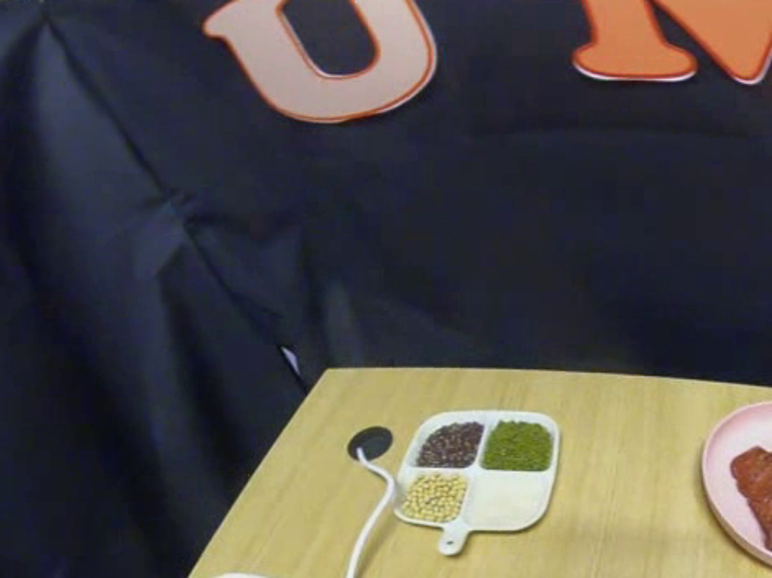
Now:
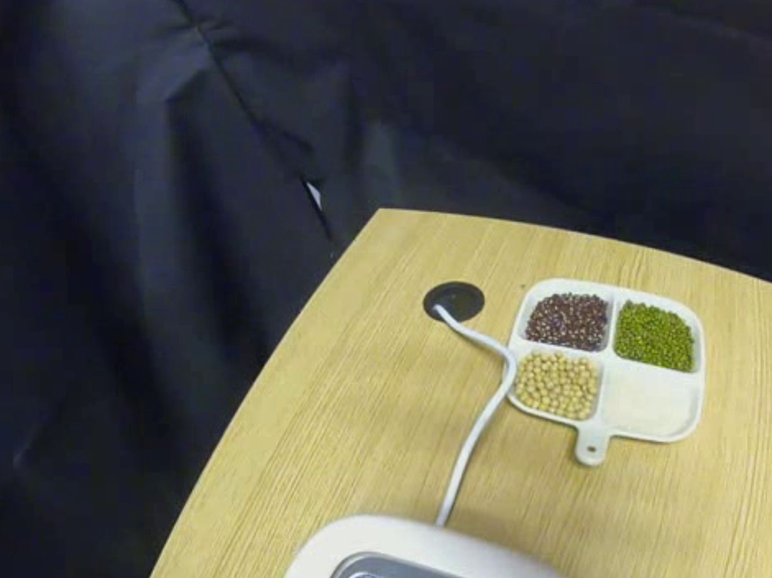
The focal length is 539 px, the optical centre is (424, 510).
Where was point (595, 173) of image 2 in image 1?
[494, 313]
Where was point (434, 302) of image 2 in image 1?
[356, 445]
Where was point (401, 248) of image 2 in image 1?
[338, 402]
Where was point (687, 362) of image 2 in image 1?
[542, 462]
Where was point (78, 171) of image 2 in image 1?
[93, 341]
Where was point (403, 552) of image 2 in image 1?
out of view
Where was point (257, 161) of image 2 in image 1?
[236, 332]
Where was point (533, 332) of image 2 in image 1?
[421, 460]
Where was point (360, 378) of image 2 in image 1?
[296, 507]
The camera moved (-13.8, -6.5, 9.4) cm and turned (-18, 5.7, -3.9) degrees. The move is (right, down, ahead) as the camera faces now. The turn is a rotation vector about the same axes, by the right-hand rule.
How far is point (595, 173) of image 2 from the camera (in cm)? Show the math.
Match in image 1: (494, 313)
Lens distortion: too large to triangulate
Depth by eye ≈ 49.2 cm
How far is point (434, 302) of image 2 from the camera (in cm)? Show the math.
Match in image 1: (356, 445)
Lens distortion: too large to triangulate
Depth by eye ≈ 46.9 cm
